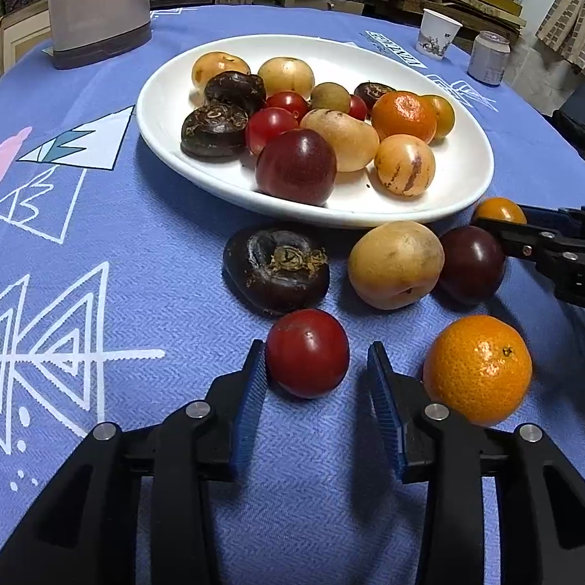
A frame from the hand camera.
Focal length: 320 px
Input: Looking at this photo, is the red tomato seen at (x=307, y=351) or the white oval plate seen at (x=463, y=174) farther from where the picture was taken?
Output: white oval plate
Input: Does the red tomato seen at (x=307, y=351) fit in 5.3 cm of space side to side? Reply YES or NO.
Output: YES
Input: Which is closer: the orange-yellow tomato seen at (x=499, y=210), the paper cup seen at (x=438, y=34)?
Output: orange-yellow tomato
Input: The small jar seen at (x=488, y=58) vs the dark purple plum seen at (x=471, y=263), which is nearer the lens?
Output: dark purple plum
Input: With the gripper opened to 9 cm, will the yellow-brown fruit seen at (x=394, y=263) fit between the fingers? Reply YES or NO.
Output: YES
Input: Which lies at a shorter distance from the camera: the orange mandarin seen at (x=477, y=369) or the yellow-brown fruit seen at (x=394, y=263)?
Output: orange mandarin
